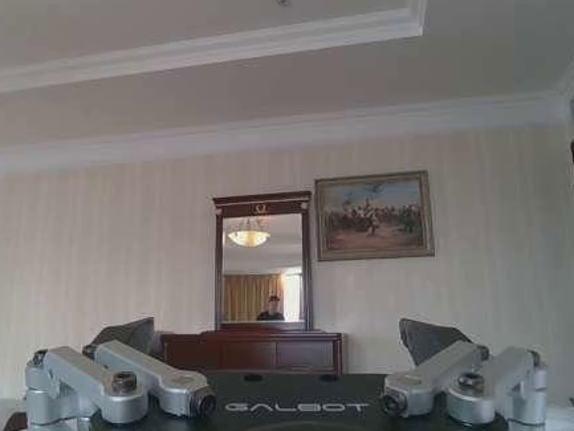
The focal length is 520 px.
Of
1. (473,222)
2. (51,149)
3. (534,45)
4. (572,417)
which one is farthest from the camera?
(51,149)

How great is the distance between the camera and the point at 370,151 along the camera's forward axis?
12.799 ft

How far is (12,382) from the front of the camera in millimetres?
3976

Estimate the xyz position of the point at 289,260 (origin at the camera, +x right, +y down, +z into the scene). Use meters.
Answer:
(0.017, 0.325, 3.788)

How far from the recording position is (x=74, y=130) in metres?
4.129

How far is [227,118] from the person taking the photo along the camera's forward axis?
13.178 feet

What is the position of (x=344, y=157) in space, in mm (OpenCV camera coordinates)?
(424, -439, 3929)

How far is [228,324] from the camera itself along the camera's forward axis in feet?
12.310

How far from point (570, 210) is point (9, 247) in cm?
431.0

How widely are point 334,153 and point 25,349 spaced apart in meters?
2.872

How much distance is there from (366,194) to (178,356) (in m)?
1.736

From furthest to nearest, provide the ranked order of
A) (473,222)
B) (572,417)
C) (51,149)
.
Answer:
1. (51,149)
2. (473,222)
3. (572,417)

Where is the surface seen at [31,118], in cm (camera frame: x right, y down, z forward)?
(-197.6, -75.0, 388.2)

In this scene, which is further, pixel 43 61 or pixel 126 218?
pixel 126 218

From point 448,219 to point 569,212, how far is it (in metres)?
0.766

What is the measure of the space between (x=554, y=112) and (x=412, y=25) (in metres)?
1.417

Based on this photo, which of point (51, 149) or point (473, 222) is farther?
point (51, 149)

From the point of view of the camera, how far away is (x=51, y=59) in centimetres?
328.2

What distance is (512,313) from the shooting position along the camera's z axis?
11.425 ft

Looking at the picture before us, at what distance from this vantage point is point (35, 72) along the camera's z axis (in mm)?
3364

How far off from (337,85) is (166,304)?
2035 millimetres

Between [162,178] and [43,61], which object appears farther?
[162,178]

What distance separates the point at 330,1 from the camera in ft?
9.339
